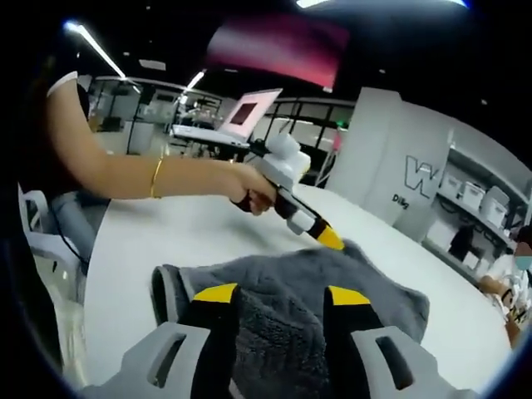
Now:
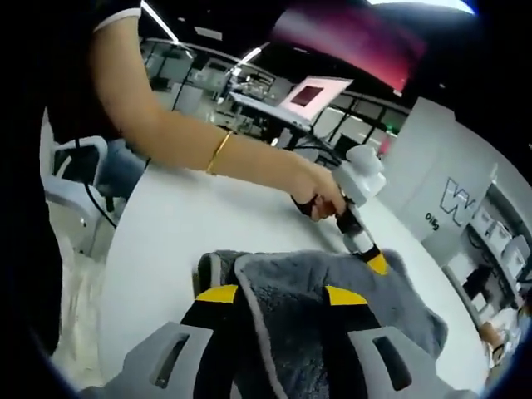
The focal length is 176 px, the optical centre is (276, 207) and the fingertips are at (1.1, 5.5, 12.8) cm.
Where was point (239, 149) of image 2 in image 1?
[171, 169]
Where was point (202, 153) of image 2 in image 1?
[143, 183]
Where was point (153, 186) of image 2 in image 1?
[113, 226]
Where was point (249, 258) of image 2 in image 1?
[192, 271]
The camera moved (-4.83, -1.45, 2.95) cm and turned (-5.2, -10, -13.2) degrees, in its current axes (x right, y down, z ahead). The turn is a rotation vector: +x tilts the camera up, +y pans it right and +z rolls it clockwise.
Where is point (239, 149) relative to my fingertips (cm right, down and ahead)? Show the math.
Same point in image 1: (171, 169)
Lens distortion: too large to triangulate
Depth ≈ 20.4 cm
Right of the camera ≈ -4.5 cm
Down from the camera ≈ -7.2 cm
From the fingertips = (right, down, depth) − fingertips = (-4.5, -7.2, 20.4) − (1.1, 5.5, 12.8) = (-5.6, -12.7, 7.6) cm
Would closing now pinch that exact spot? no
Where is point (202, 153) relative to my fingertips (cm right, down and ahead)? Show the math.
Same point in image 1: (143, 183)
Lens distortion: too large to triangulate
Depth ≈ 19.8 cm
Right of the camera ≈ -9.2 cm
Down from the camera ≈ -6.8 cm
From the fingertips = (right, down, depth) − fingertips = (-9.2, -6.8, 19.8) − (1.1, 5.5, 12.8) = (-10.3, -12.3, 7.0) cm
Would closing now pinch that exact spot? no
